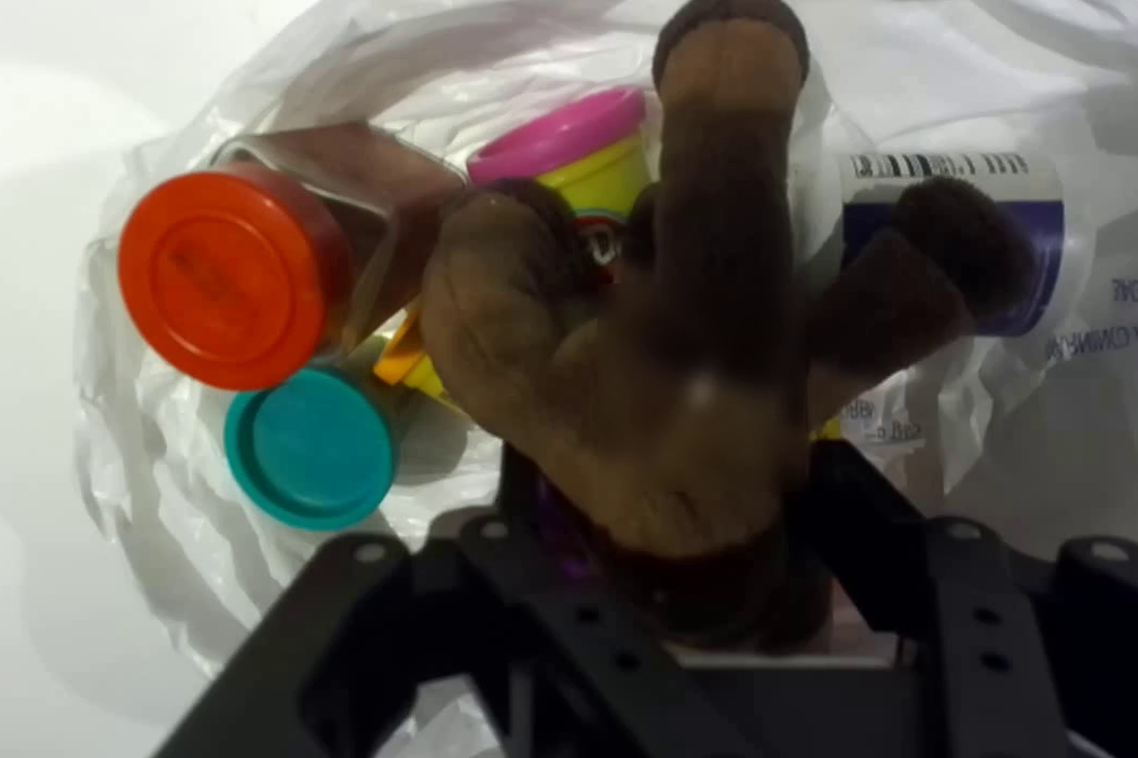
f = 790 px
In the photo, is the teal-lidded cup at x=313, y=448 further right or further left than the pink-lidded cup at x=584, y=143? left
What depth direction, closer to the camera or farther from it, takes the red-capped bottle to the teal-lidded cup at x=313, y=448? farther
Look at the pink-lidded cup at x=584, y=143: is the red-capped bottle to its left or its right in the photo? left
Is the red-capped bottle too wide to fit in the gripper, which opens to 4 cm? Yes
Assuming the red-capped bottle stays put, should the pink-lidded cup at x=584, y=143 be carried down or up in the picture to reach it? down
